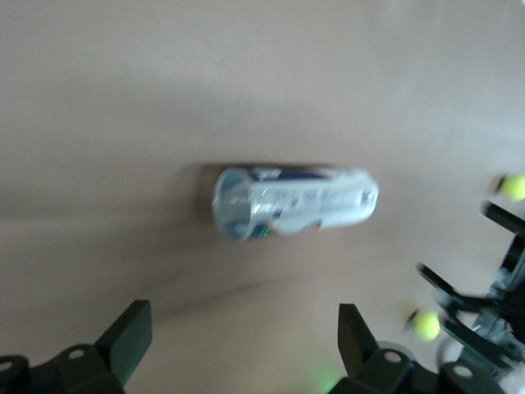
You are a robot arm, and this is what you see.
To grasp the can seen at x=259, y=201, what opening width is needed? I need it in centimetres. Width-wise, the can seen at x=259, y=201 comes in at 7.2 cm.
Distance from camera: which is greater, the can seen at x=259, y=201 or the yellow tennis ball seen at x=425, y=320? For the can seen at x=259, y=201 versus the yellow tennis ball seen at x=425, y=320, the deeper object is the yellow tennis ball.
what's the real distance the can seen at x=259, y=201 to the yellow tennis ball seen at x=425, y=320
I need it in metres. The straight-line distance between the can seen at x=259, y=201 and the yellow tennis ball seen at x=425, y=320 is 0.751 m.
